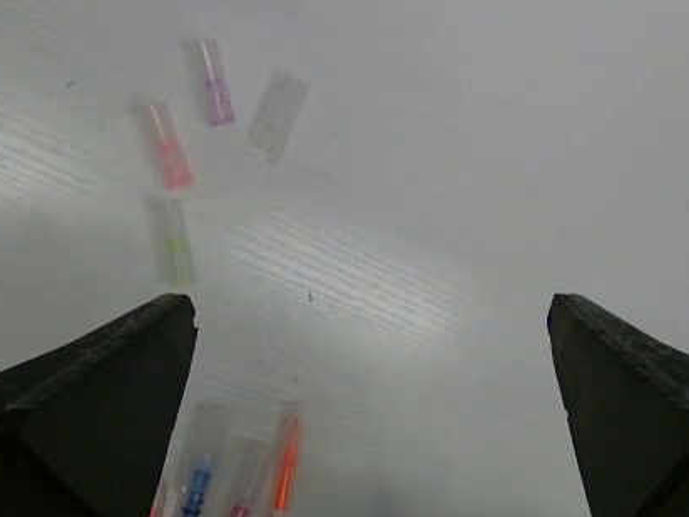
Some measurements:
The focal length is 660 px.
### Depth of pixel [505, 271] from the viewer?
Roughly 39.3 cm.

